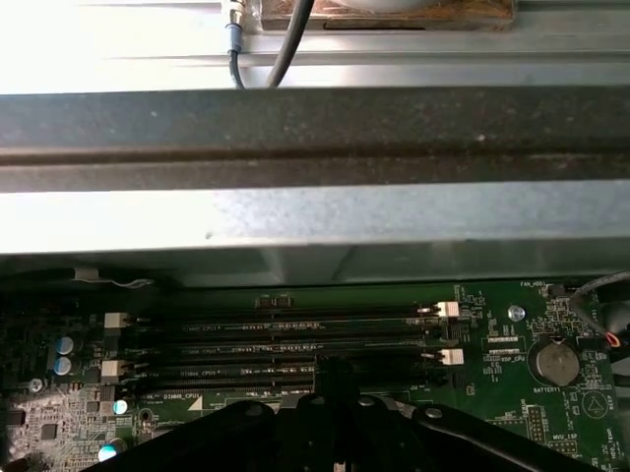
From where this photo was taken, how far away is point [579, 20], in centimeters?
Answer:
25.4
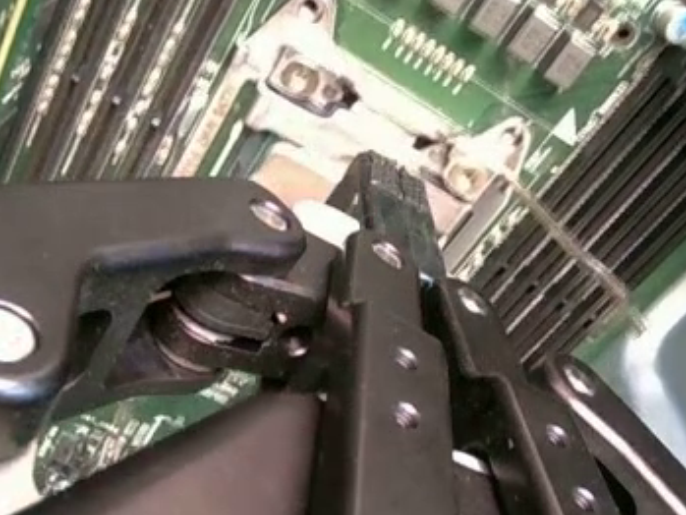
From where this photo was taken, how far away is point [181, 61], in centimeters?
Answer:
18.6
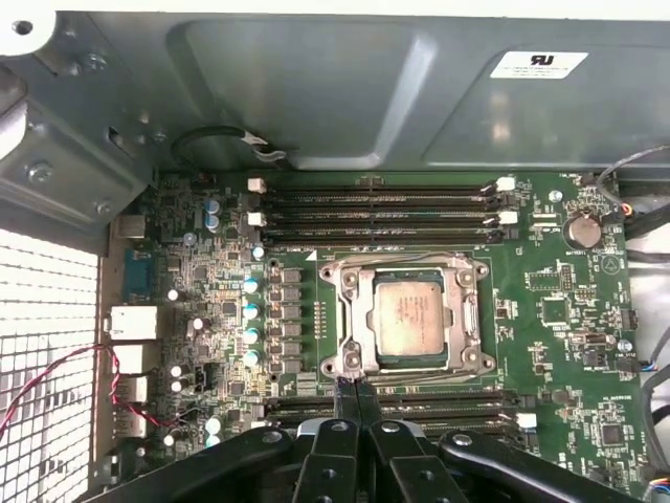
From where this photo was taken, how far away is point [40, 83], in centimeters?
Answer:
12.7
